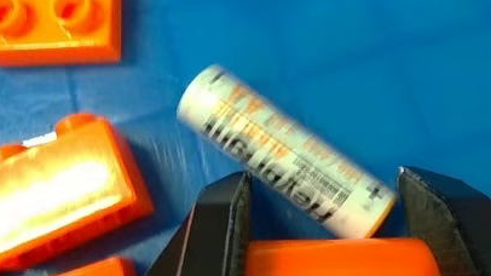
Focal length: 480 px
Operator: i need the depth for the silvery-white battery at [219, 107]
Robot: 9.8 cm
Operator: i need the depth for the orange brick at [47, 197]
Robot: 8.9 cm
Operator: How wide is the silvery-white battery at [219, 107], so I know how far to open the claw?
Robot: 1.4 cm
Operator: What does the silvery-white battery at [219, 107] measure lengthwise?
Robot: 4.7 cm
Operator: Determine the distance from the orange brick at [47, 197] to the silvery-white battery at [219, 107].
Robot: 3.7 cm
